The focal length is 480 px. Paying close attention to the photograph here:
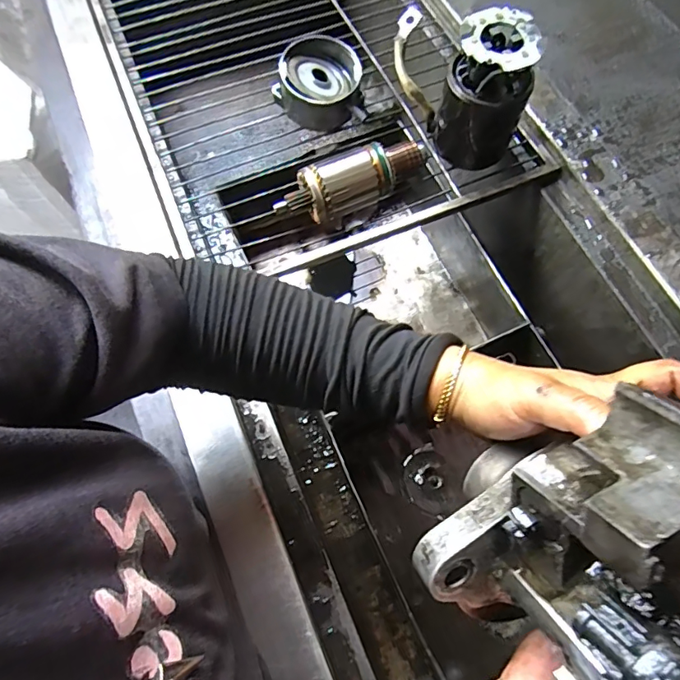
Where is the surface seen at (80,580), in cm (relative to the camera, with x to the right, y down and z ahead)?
(-9.4, 8.7, 17.5)

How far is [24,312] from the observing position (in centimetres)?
20.3

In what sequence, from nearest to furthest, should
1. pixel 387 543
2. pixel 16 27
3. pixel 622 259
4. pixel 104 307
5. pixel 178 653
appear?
pixel 178 653
pixel 104 307
pixel 622 259
pixel 387 543
pixel 16 27

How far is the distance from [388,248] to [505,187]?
0.214 metres

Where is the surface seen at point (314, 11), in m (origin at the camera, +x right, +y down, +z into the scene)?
(-0.035, -0.451, 0.672)

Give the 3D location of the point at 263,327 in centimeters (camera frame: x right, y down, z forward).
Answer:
(-4.5, -0.7, 28.7)

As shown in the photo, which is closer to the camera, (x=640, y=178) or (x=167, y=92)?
(x=640, y=178)

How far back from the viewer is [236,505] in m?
0.407

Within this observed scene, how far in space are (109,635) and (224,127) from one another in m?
0.560

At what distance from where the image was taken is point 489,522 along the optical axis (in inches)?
8.92

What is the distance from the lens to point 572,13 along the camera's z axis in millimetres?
633

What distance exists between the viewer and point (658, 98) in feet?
1.871

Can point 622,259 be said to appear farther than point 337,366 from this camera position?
Yes

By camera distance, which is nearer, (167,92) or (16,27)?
(167,92)

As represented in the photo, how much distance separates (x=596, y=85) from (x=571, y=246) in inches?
8.11

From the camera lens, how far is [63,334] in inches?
8.49

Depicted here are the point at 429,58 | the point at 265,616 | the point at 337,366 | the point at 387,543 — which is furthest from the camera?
the point at 429,58

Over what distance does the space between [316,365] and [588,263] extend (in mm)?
391

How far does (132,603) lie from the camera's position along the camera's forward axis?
187 mm

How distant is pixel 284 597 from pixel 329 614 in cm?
4.8

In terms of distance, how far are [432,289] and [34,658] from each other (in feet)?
2.057

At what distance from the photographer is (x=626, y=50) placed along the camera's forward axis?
59.8 cm

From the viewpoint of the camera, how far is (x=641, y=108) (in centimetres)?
56.6
